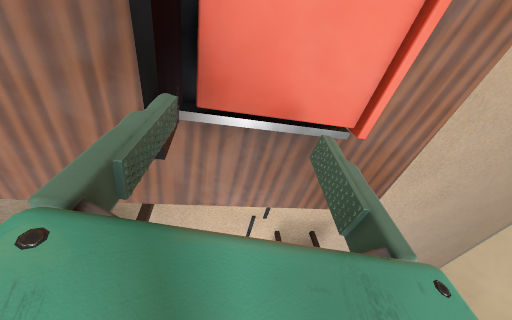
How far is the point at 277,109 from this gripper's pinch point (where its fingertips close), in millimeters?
43

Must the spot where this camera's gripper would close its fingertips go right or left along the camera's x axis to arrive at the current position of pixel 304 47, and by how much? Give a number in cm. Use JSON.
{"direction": "right", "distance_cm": 3.9}

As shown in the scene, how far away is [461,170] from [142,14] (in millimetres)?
2337

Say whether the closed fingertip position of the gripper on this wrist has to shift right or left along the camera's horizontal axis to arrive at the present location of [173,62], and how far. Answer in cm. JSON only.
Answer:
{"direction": "left", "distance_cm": 6.2}

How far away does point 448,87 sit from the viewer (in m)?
0.263

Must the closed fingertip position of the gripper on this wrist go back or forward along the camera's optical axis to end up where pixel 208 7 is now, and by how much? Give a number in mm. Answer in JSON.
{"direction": "back", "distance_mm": 20}

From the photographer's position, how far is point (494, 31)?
226 mm

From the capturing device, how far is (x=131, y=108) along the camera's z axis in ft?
0.753

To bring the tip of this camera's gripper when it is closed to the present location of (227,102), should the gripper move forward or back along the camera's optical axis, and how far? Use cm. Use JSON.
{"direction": "forward", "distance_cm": 1.9}

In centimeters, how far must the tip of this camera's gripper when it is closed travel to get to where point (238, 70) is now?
4.6

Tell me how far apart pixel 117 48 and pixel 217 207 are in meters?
1.456

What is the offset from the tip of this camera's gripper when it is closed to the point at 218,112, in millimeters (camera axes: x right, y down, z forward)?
(-37, -30, 72)

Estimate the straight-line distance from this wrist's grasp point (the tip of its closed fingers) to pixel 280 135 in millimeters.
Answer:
139

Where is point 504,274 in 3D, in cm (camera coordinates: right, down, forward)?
(305.0, 140.5, 245.3)

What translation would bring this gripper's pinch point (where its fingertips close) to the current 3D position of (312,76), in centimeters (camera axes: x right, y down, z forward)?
(4.9, -4.5, 1.5)

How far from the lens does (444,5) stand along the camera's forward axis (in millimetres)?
131

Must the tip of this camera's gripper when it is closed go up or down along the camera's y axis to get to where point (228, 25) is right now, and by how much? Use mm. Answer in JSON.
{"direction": "up", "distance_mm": 67}

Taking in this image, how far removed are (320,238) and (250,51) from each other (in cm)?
222.0

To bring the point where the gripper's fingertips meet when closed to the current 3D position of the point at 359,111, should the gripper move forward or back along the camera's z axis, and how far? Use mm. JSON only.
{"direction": "forward", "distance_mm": 40}

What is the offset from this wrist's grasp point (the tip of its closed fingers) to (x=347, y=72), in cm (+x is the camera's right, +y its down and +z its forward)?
(7.7, -4.8, 1.6)
